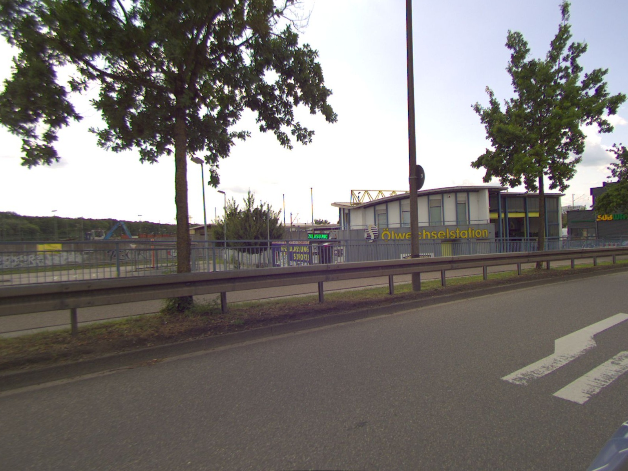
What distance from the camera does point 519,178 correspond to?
47.1ft

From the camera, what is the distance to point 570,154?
13.1 m

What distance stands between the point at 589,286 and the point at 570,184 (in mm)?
4668

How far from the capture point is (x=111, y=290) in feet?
16.0

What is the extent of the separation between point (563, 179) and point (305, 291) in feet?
34.6

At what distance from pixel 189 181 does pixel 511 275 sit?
31.5ft

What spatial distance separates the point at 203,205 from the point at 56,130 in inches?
544

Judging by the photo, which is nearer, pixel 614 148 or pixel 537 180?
pixel 537 180

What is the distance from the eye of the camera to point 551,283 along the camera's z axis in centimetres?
1114

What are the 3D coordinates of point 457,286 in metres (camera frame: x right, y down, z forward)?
(3.34, 1.15, 9.00)

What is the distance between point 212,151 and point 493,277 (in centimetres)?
842

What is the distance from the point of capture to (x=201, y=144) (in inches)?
283

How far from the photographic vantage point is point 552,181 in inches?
546

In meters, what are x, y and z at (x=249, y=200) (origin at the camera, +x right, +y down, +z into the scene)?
(-5.25, -2.78, 32.00)

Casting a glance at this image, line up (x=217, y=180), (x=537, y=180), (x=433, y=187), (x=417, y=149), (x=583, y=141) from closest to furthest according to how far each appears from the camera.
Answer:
(x=217, y=180)
(x=417, y=149)
(x=583, y=141)
(x=537, y=180)
(x=433, y=187)

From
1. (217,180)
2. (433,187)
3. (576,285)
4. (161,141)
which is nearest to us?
(161,141)

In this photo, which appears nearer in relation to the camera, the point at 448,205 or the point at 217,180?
the point at 217,180

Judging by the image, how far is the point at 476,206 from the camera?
1288 inches

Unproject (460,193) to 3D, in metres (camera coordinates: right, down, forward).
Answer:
(12.28, -3.38, 32.23)

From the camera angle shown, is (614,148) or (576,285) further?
(614,148)

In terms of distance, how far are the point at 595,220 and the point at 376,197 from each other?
105 ft

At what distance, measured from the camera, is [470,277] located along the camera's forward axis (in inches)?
456

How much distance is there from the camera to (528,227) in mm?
38249
